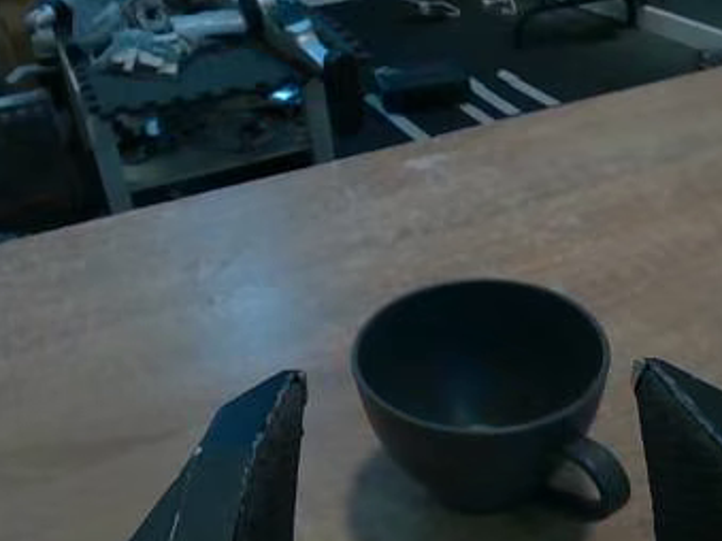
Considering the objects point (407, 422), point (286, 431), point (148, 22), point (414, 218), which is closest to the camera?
point (286, 431)

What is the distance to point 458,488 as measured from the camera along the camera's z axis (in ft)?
1.007

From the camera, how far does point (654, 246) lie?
19.23 inches

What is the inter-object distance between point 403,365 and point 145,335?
0.569 feet

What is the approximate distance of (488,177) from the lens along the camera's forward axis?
584mm

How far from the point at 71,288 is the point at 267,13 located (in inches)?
51.84

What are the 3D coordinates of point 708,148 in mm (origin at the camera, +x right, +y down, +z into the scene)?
(239, -84, 594)

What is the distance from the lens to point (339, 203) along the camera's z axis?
0.572 metres

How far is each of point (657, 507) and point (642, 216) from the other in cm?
44.5

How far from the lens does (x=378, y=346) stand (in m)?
0.338

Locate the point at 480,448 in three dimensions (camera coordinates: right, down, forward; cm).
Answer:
(3.9, 5.8, 28.5)

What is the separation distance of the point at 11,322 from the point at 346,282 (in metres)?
0.184

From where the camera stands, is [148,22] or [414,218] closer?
[414,218]

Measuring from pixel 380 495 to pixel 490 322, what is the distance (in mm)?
82

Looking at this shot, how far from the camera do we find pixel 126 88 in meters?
1.668

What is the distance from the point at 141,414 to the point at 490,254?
8.35 inches

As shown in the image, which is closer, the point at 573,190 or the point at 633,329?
the point at 633,329

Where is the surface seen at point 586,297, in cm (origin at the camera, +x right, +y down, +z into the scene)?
(11.8, 1.4, 45.3)

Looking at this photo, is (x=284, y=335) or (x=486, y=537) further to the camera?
(x=284, y=335)

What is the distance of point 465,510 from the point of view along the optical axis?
12.88 inches

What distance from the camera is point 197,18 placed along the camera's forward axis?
1.813 metres

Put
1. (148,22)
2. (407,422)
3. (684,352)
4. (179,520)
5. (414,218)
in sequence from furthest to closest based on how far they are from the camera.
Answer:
(148,22) → (414,218) → (684,352) → (407,422) → (179,520)

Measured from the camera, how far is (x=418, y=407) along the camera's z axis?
346 mm
